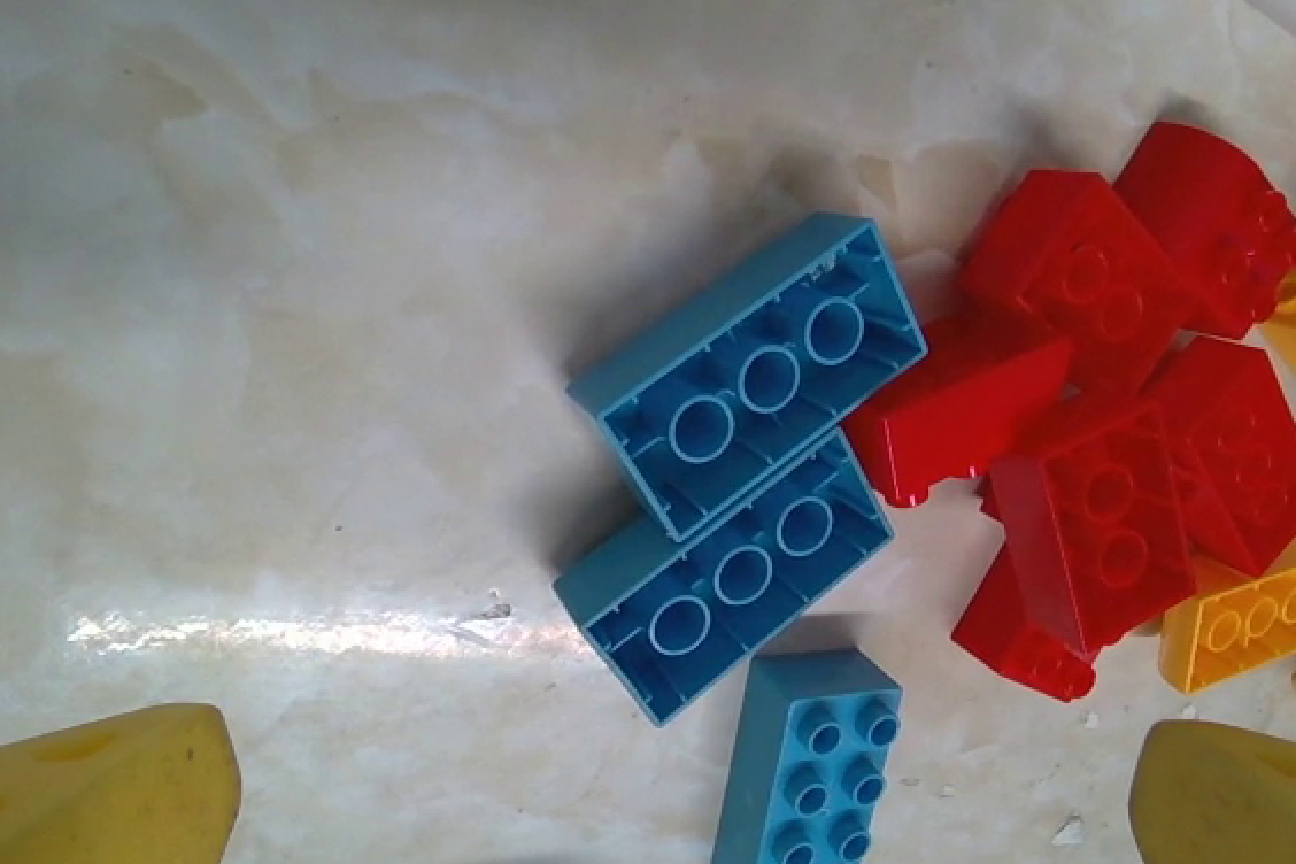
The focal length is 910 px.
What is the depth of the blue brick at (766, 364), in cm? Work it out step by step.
True span ≈ 6.3 cm
Opposite edges: (624, 464), (895, 276)
Span in pixels = √((895 - 624)² + (464 - 276)²) = 330 px
Distance = focal length × true span / span in pixels = 910 × 6.3 / 330 = 17.4 cm
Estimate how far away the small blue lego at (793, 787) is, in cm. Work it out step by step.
True span ≈ 3.5 cm
Opposite edges: (729, 774), (875, 804)
Span in pixels = √((875 - 729)² + (804 - 774)²) = 149 px
Distance = focal length × true span / span in pixels = 910 × 3.5 / 149 = 21.4 cm
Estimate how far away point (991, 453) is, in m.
0.186
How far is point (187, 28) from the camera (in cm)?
13.6
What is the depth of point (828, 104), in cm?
18.3
